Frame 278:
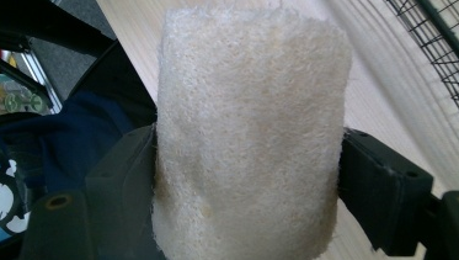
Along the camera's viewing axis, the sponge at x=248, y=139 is 7.0 cm out.
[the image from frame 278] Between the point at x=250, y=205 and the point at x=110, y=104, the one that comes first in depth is the point at x=250, y=205.
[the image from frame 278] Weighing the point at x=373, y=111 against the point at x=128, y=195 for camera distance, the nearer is the point at x=128, y=195.
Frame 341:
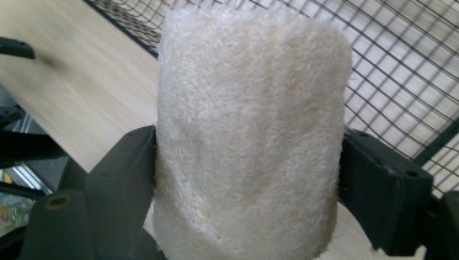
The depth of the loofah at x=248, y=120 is 6.8 cm.
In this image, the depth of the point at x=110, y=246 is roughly 6.9 cm.
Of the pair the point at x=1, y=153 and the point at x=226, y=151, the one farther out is the point at x=1, y=153.
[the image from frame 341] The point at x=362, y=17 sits 21.6 cm from the camera.
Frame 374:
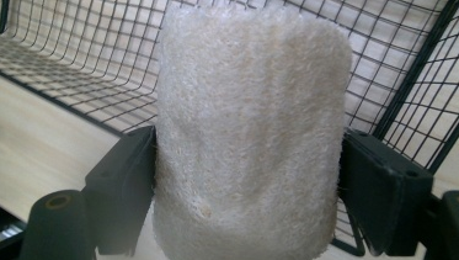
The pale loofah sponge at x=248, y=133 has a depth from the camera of 7.0 cm.
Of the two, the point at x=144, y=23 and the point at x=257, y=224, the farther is the point at x=144, y=23.
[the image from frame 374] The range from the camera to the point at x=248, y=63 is 6.5 cm.
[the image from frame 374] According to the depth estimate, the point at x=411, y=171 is 6.9 cm from the camera.
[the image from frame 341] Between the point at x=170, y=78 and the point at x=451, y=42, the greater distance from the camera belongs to the point at x=451, y=42.
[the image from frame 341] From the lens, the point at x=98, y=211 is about 6.6 cm away.
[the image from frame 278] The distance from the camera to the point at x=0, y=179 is 34.2 cm.
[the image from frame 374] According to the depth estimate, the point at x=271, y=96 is 6.7 cm from the camera.
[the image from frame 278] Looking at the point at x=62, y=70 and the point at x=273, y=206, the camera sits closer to the point at x=273, y=206.
